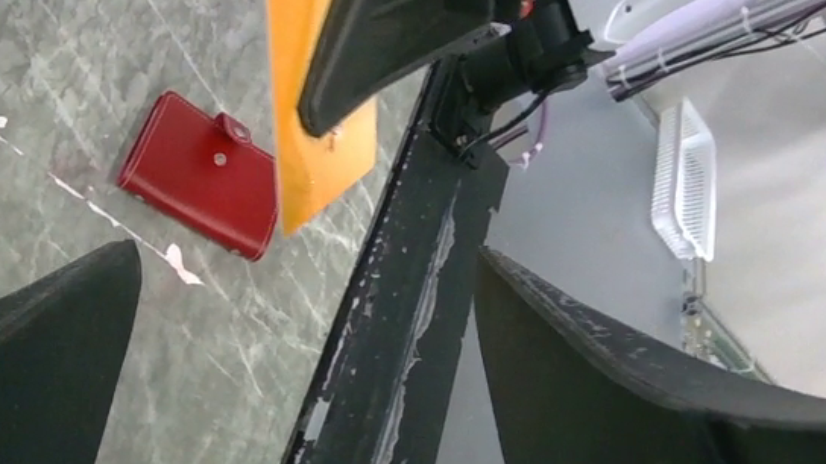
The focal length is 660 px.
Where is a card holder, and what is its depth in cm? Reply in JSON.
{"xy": [196, 167], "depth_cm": 42.3}
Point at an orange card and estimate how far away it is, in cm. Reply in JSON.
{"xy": [325, 163], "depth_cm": 19.4}
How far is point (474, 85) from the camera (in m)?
0.657
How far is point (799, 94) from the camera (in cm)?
108.5
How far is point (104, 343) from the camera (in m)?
0.126
